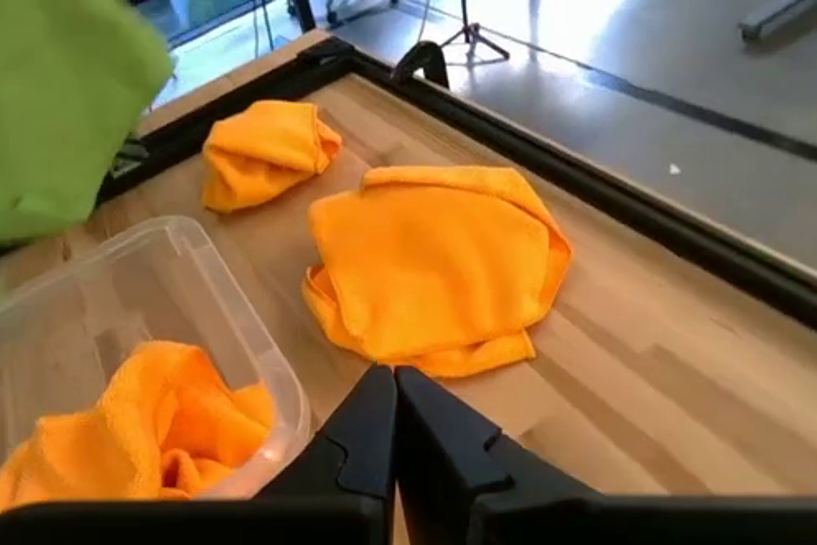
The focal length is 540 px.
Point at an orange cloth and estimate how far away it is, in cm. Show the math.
Pixel: (445, 252)
Edge pixels: (308, 271), (565, 271)
Span in pixels = 565 - 308 = 257 px
True span ≈ 19.6 cm
Distance = focal length × true span / span in pixels = 540 × 19.6 / 257 = 41.2 cm
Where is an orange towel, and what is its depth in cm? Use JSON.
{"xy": [170, 430], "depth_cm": 30.4}
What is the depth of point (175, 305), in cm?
33.7
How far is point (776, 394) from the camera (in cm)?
30.1
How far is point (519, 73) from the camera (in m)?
2.293
